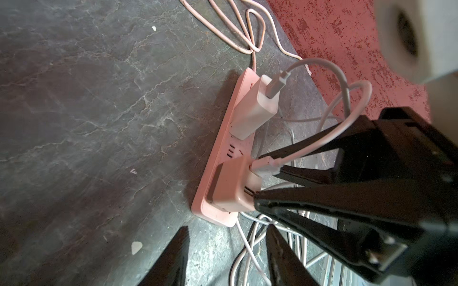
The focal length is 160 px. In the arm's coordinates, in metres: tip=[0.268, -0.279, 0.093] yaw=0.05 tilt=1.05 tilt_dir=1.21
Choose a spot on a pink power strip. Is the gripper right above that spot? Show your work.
Pink power strip: pixel (229, 147)
Spot straight below the gripper: (178, 230)
Gap right in the picture ≈ 0.040 m
Gap up in the picture ≈ 0.082 m
Picture right, in the arm's axes = (cos(yaw), sin(yaw)) = (cos(0.05), sin(0.05)) = (0.999, 0.050)
Picture up, in the arm's axes = (-sin(yaw), cos(yaw)) = (-0.050, 0.999)
Move = gap right × picture right + gap up × picture up = 0.040 × (0.999, 0.050) + 0.082 × (-0.050, 0.999) = (0.036, 0.084) m
Goal = tip + move = (0.268, -0.279) + (0.036, 0.084) = (0.304, -0.195) m
Distance to move = √(0.036² + 0.084²) = 0.091 m
Lined up (within 0.02 m)? 0.091 ≥ 0.02, so no
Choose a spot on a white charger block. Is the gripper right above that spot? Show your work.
White charger block: pixel (256, 107)
Spot straight below the gripper: (178, 230)
Gap right in the picture ≈ 0.034 m
Gap up in the picture ≈ 0.099 m
Picture right, in the arm's axes = (cos(yaw), sin(yaw)) = (cos(0.05), sin(0.05)) = (0.999, 0.050)
Picture up, in the arm's axes = (-sin(yaw), cos(yaw)) = (-0.050, 0.999)
Move = gap right × picture right + gap up × picture up = 0.034 × (0.999, 0.050) + 0.099 × (-0.050, 0.999) = (0.029, 0.101) m
Goal = tip + move = (0.268, -0.279) + (0.029, 0.101) = (0.297, -0.178) m
Distance to move = √(0.029² + 0.101²) = 0.105 m
Lined up (within 0.02 m)? 0.105 ≥ 0.02, so no
